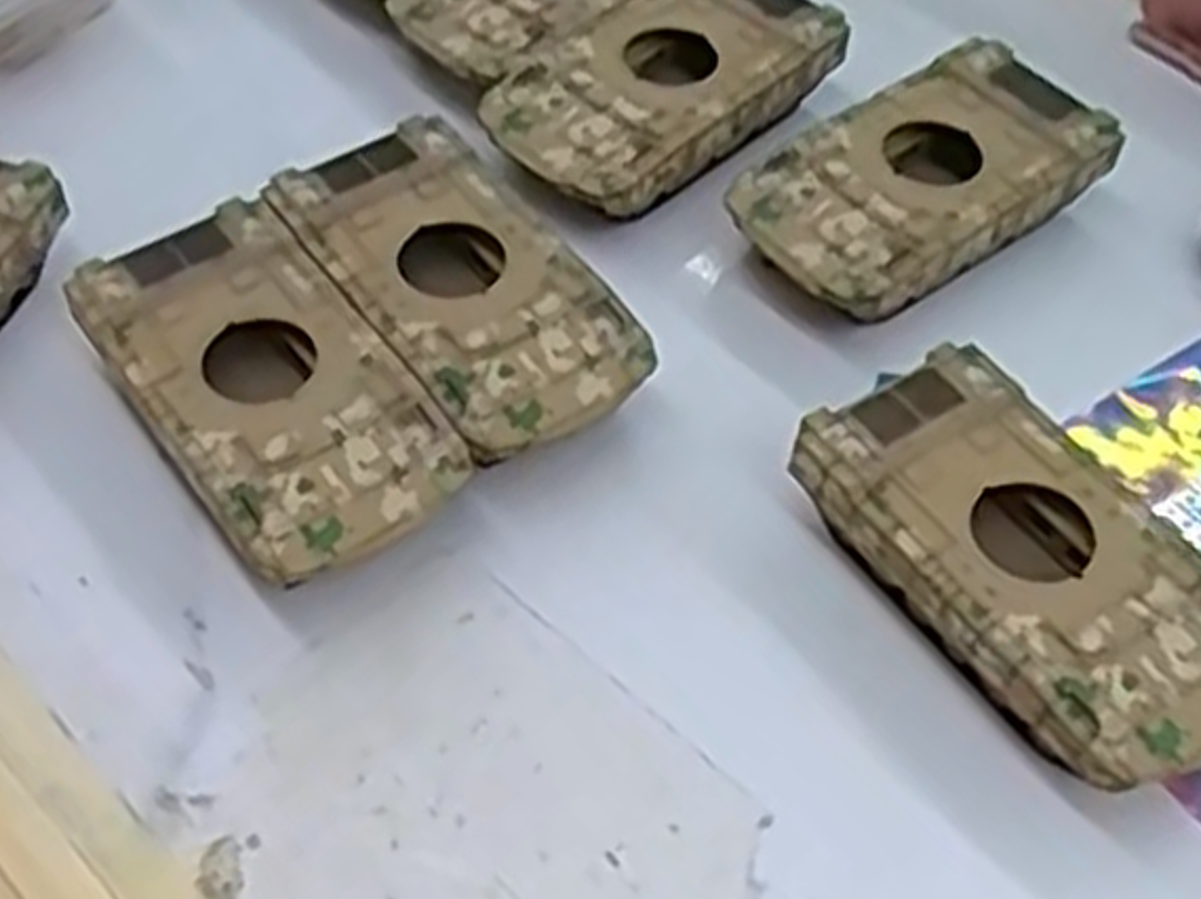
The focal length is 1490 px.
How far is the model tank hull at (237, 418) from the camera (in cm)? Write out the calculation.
Endpoints: (156, 238), (383, 546)
Real size ≈ 8.3 cm
Size in the image = √((383 − 156)² + (546 − 238)²) = 383 px
Distance = focal length × real size / size in the image = 1490 × 8.3 / 383 = 32.3 cm
